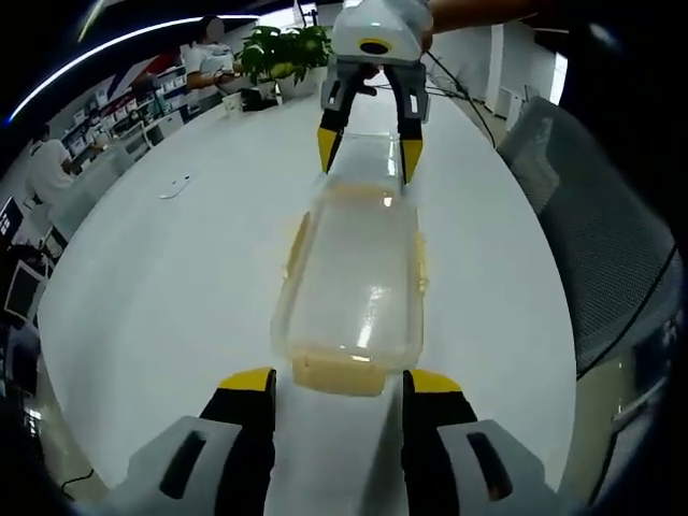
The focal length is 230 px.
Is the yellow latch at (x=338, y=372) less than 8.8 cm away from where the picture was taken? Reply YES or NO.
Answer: NO
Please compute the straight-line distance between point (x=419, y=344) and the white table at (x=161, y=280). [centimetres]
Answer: My estimate is 27.0 cm.
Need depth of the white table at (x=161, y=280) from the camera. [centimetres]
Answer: Somewhere near 20.1 cm.
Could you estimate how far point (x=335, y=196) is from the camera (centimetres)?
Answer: Depth: 25.4 cm.
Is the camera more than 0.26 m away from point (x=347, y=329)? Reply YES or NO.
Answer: NO
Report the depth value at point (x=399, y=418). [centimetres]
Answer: Estimated at 12.2 cm.
